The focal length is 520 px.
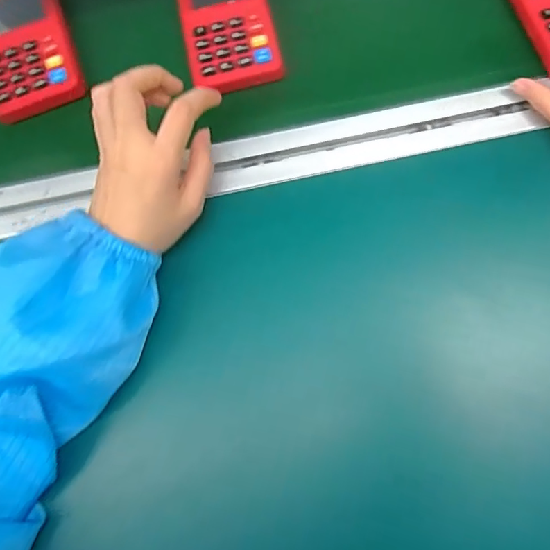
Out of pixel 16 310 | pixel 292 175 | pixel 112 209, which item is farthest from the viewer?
pixel 292 175

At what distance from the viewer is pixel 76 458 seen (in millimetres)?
363

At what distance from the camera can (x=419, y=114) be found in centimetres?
37.3

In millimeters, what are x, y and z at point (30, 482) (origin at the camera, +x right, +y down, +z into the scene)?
(-135, 113, 341)

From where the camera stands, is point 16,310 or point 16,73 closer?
point 16,310

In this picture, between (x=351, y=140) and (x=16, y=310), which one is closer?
(x=16, y=310)

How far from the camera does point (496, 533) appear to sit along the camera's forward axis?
1.322 ft

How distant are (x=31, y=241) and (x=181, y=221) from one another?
3.38 inches

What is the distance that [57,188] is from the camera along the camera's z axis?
41.3cm

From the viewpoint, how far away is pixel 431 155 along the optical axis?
376mm

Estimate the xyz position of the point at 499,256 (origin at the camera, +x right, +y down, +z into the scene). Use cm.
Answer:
(17.8, -1.6, 38.7)

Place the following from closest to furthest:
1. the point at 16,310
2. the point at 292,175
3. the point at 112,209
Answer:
1. the point at 16,310
2. the point at 112,209
3. the point at 292,175

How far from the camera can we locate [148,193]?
32.8 cm

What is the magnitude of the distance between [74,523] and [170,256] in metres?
0.17

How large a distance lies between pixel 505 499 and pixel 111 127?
0.39m

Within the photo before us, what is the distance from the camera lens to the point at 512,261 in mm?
383

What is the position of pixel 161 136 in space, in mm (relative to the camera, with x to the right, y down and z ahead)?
(-67, -88, 323)

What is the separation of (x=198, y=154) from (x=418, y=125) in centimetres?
16.5

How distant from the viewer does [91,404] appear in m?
0.34

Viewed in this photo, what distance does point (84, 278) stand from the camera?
327 mm

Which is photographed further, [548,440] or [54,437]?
[548,440]

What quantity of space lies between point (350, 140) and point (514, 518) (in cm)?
31.5
